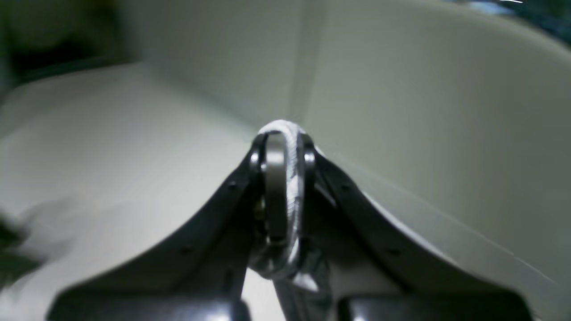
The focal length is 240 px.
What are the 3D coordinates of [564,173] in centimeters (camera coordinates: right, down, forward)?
(40.7, 1.8, 35.0)

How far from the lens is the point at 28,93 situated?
27.79 inches

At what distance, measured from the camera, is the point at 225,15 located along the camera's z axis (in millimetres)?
603

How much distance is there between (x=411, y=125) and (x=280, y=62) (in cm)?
31.9

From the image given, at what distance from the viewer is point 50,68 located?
2.686 feet

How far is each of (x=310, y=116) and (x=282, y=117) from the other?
8.8 cm

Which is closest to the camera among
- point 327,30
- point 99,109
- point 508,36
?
point 508,36

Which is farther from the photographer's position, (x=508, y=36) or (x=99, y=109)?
(x=99, y=109)

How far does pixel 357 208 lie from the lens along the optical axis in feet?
0.238

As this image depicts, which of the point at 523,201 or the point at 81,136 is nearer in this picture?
the point at 523,201

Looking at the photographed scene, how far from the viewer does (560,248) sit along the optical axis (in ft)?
1.280

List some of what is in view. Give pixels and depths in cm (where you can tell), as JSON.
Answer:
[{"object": "t-shirt", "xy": [310, 267]}, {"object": "white table", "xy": [112, 133], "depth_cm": 64.4}]

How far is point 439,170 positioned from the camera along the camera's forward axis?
460 millimetres

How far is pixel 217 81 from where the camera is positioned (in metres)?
0.734

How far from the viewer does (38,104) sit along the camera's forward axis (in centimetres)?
68.1

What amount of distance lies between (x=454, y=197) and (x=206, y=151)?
22.75 inches

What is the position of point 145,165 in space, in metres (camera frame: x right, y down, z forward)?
(-0.335, 0.010, 0.582)

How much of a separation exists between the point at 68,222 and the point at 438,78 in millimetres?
699
